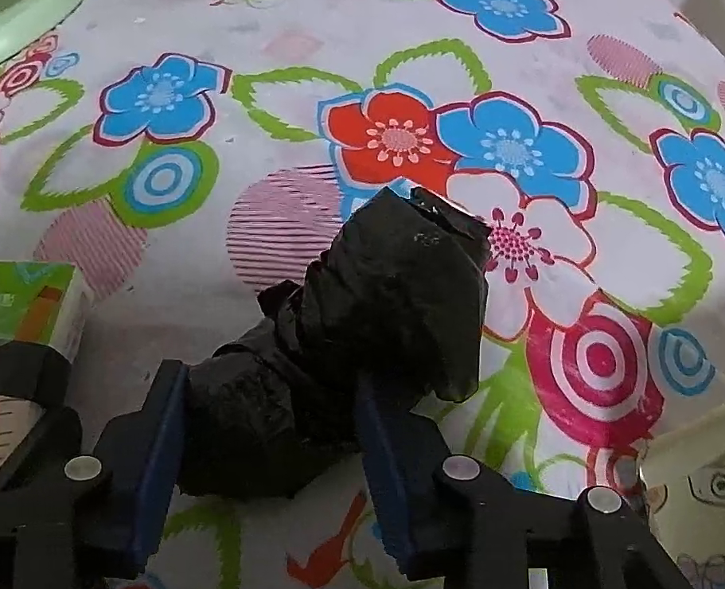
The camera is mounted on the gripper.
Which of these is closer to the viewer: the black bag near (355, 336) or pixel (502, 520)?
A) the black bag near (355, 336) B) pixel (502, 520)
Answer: B
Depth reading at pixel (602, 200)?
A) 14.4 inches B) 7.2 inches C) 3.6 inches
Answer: B
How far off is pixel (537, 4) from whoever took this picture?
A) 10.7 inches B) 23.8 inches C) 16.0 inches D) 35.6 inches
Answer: A
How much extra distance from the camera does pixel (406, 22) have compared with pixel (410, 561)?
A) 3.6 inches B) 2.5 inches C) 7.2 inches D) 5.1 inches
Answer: C
